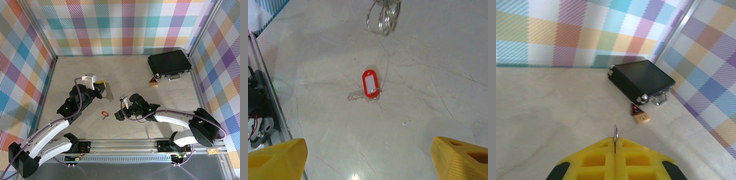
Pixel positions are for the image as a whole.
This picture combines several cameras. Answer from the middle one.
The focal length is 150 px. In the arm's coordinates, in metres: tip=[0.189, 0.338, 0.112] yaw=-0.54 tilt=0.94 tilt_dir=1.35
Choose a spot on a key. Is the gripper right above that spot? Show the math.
Key: at (371, 84)
Spot straight below the gripper: (401, 150)
Offset right in the image ≈ -0.035 m
Offset up in the image ≈ 0.093 m
Image right, in the arm's axes = (cos(yaw), sin(yaw)) = (cos(-0.54), sin(-0.54)) = (0.858, -0.514)
Image up, in the arm's axes = (-sin(yaw), cos(yaw)) = (0.514, 0.858)
Move = offset right × image right + offset up × image up = -0.035 × (0.858, -0.514) + 0.093 × (0.514, 0.858) = (0.018, 0.098) m
Goal = tip + move = (0.189, 0.338) + (0.018, 0.098) = (0.207, 0.436) m
Distance to move = √(0.018² + 0.098²) = 0.100 m
Lined up (within 0.02 m)? 0.100 ≥ 0.02, so no
